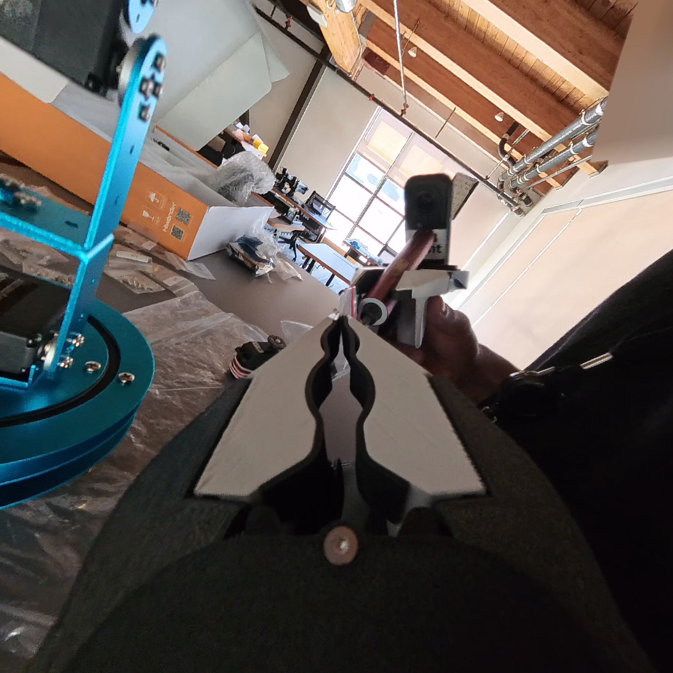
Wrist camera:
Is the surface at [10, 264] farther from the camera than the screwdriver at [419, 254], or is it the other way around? Of the pair the surface at [10, 264] and the screwdriver at [419, 254], the one farther out is the surface at [10, 264].
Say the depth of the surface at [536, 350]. From where the picture was taken, the surface at [536, 350] is about 268.2 cm away.
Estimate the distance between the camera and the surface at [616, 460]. Looking through the camera, the surface at [616, 460] is about 18.6 cm away.
